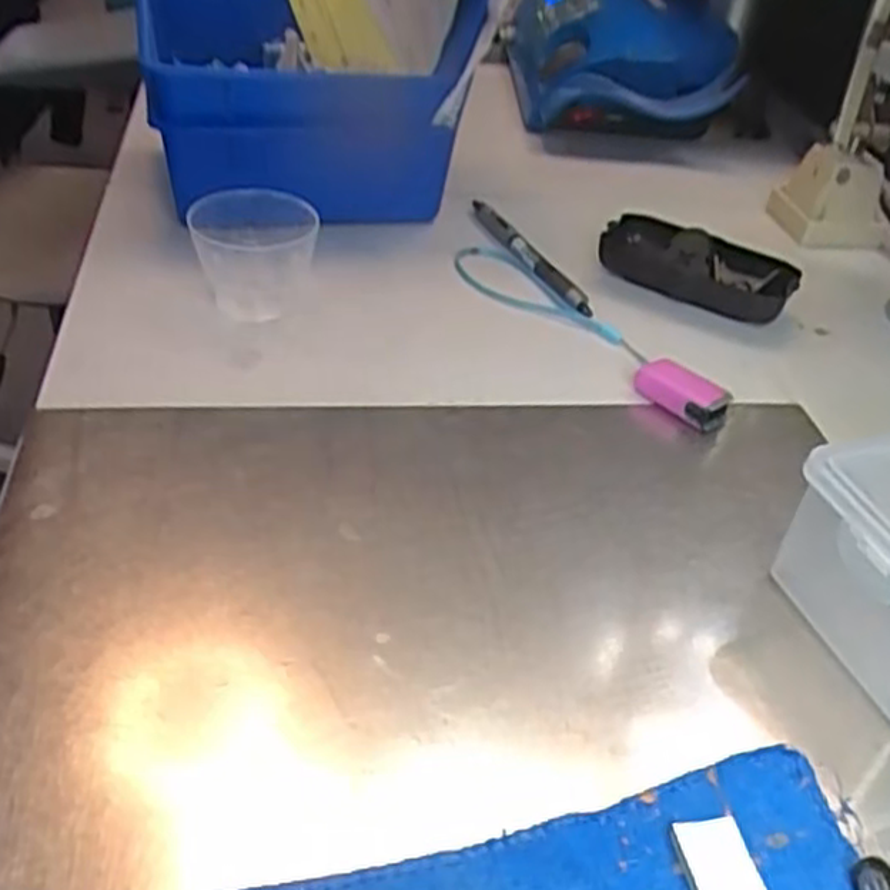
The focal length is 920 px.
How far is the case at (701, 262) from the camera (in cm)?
54.2
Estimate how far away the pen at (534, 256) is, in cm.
55.6
